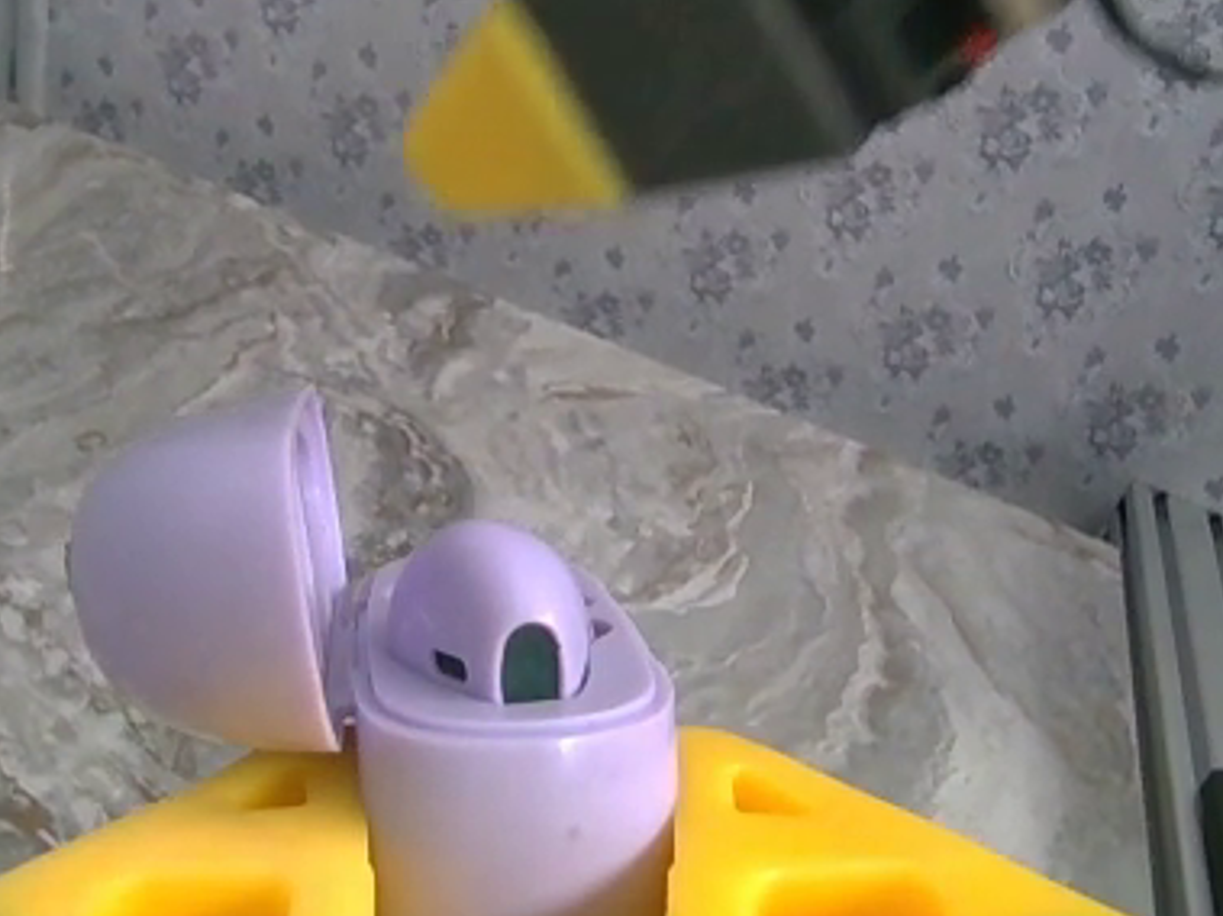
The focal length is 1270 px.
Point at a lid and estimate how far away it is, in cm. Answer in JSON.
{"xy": [204, 562], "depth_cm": 7.5}
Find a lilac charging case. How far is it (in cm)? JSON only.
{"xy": [498, 695], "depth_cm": 7.5}
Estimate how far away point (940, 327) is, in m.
0.689
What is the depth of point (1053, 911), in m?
0.065
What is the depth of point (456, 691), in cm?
7.6
